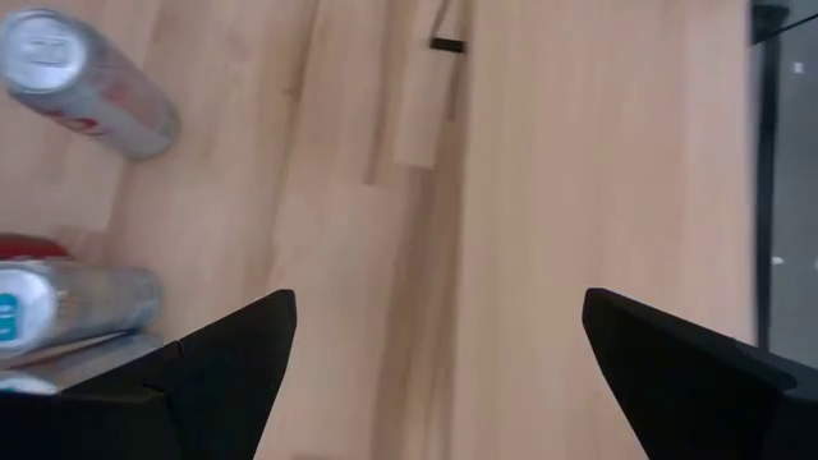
Q: How deep is the slim can @ <69, 76> relative to the fingertips, in the gripper's pointing direction? Round it. Spell it out.
A: seventeen centimetres
Q: How far off are the gripper fingertips from the silver lid @ <27, 289>? Round it. Spell it out.
A: twenty-four centimetres
Q: What's the lateral misalignment of the slim can @ <69, 76> relative to the jaws? Round it. Spell it out.
A: twenty-one centimetres to the left
Q: Which way in the onboard image, up or down, gets the tool pointing at the slim can @ <69, 76>?
A: up
